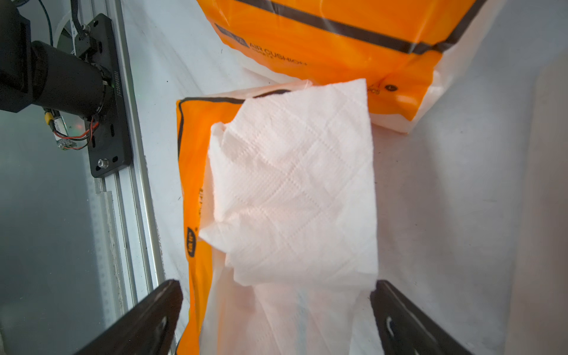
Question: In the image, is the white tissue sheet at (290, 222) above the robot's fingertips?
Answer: yes

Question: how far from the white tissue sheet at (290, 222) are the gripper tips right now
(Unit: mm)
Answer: approx. 36 mm

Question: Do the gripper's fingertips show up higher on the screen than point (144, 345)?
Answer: yes

